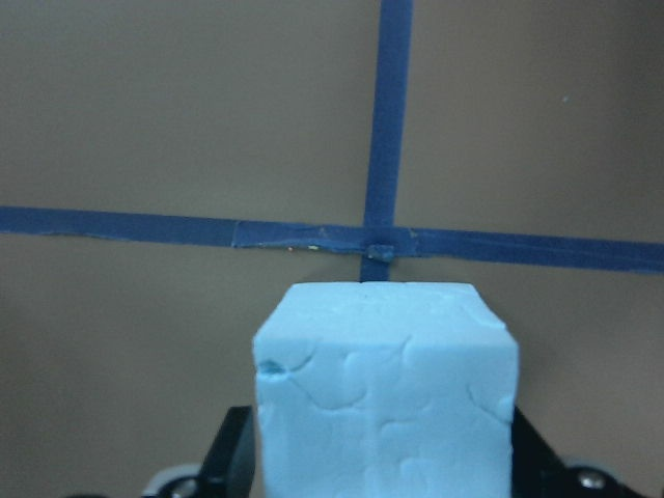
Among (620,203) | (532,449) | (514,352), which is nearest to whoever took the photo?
(514,352)

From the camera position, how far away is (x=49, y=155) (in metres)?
0.174

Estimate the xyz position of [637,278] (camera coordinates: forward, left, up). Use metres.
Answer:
(0.159, -0.100, -0.010)

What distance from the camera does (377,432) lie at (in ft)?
0.371

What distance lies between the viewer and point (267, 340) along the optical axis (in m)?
0.112

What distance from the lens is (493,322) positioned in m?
0.132

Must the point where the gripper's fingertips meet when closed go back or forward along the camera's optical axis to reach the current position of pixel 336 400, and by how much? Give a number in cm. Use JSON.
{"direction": "back", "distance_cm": 4.7}

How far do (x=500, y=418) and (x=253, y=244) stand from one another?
3.89 inches

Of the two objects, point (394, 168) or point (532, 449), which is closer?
point (532, 449)

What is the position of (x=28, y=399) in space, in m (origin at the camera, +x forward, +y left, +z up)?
(0.191, 0.121, -0.060)

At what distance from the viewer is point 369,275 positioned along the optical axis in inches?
6.64

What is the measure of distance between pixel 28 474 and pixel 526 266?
0.212 meters

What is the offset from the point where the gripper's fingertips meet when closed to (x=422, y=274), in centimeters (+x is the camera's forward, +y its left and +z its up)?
(0.6, -1.9, 4.9)

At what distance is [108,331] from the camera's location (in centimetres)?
18.2

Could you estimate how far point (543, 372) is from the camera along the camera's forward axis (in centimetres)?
16.7

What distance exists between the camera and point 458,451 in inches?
4.44

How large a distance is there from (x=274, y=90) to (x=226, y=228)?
5.0 cm

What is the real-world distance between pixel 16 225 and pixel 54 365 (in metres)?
0.056

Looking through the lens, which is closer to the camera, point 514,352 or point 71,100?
point 514,352

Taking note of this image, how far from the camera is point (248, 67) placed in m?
0.162

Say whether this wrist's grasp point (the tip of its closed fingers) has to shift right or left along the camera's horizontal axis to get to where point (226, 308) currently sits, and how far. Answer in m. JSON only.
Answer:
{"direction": "left", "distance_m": 0.051}

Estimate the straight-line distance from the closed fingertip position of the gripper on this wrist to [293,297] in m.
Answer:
0.049

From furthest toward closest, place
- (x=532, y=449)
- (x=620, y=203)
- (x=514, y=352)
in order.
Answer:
(x=620, y=203) > (x=532, y=449) > (x=514, y=352)

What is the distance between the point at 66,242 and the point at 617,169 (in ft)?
0.633

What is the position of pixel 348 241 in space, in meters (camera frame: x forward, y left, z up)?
(0.167, -0.005, 0.003)

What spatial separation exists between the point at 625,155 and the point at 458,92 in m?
0.057
